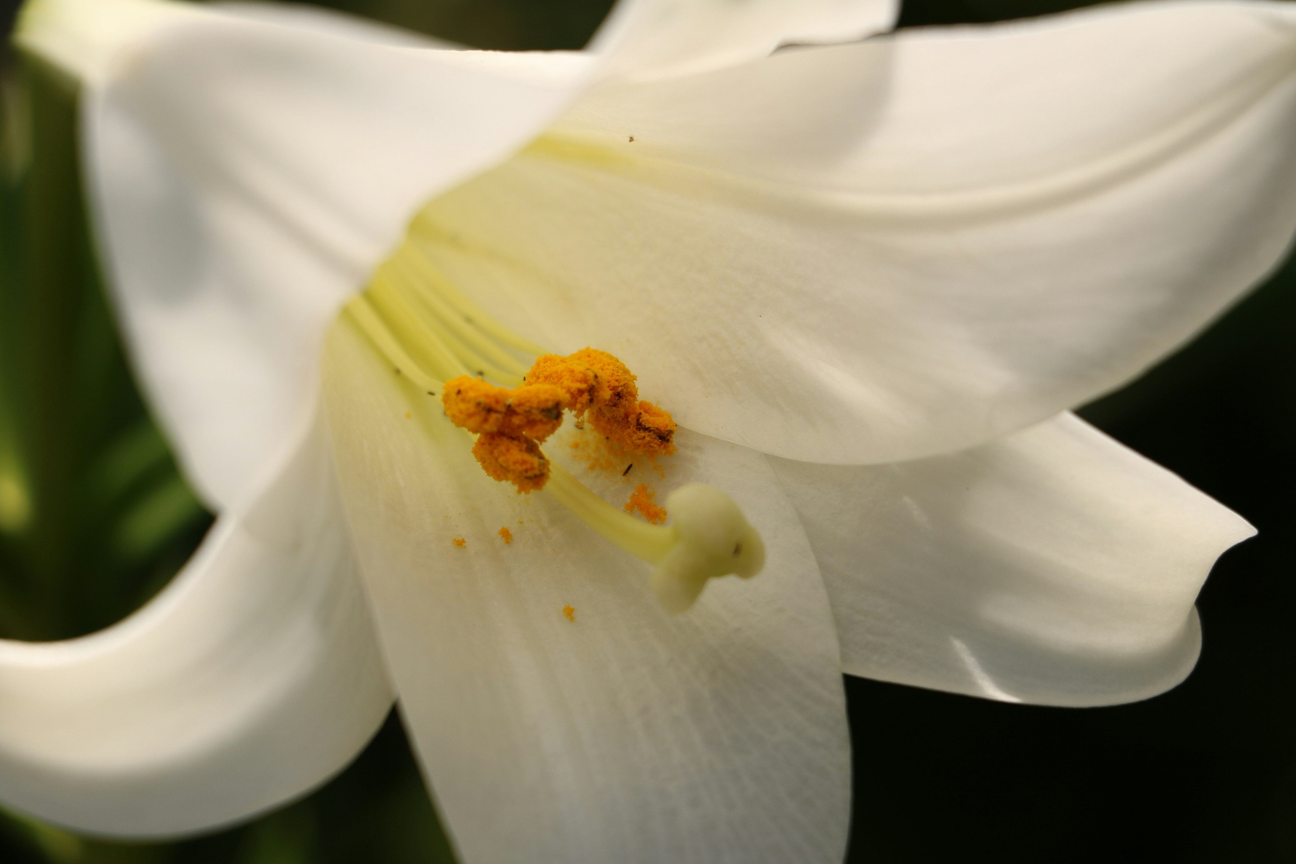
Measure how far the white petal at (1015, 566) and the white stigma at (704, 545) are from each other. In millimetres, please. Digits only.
34
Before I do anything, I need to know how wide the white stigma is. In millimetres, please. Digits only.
11
